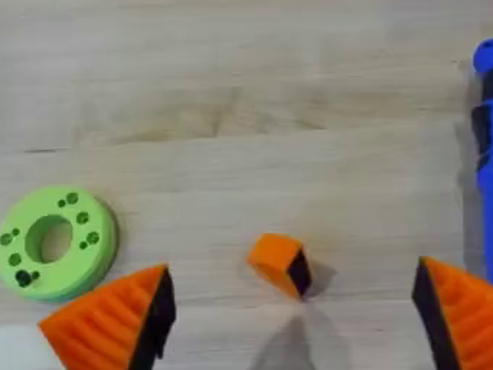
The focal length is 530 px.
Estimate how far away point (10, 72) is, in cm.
47.0
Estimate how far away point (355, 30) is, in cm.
44.3
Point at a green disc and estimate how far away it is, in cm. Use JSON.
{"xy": [62, 280], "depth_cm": 38.1}
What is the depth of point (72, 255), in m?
0.387
